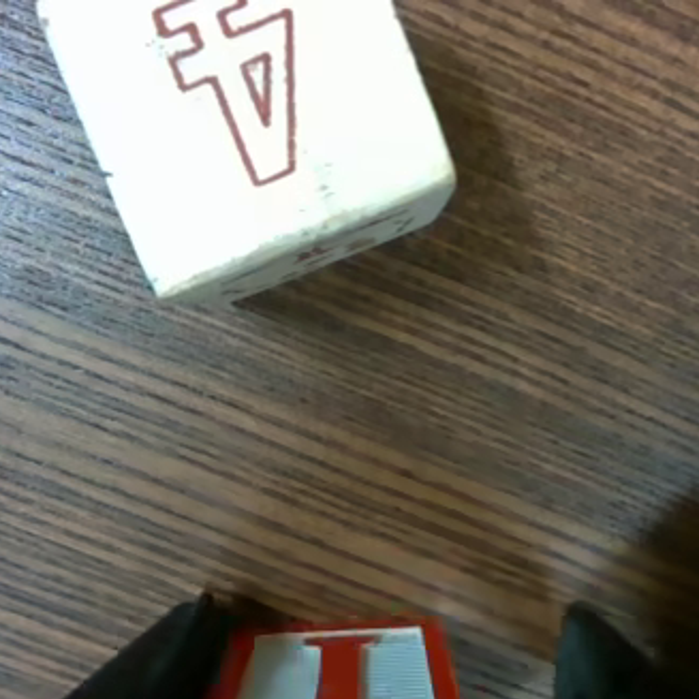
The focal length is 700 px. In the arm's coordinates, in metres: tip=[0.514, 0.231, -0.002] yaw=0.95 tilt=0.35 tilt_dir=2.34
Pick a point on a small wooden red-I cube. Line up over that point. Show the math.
Small wooden red-I cube: pixel (330, 689)
Where the gripper would land: (383, 637)
Error right in the image ≈ -0.007 m
Error up in the image ≈ 0.000 m
Image right, in the arm's axes = (cos(yaw), sin(yaw)) = (cos(0.95), sin(0.95)) = (0.582, 0.813)
Image up, in the arm's axes = (-sin(yaw), cos(yaw)) = (-0.813, 0.582)
Move = error right * image right + error up * image up = -0.007 * (0.582, 0.813) + 0.000 * (-0.813, 0.582) = (-0.004, -0.006) m
Goal = tip + move = (0.514, 0.231) + (-0.004, -0.006) = (0.510, 0.225) m
Length of the move = sqrt((-0.004)^2 + (-0.006)^2) = 0.007 m
Lined up before moving (within 0.02 m)? 0.007 < 0.02, so yes
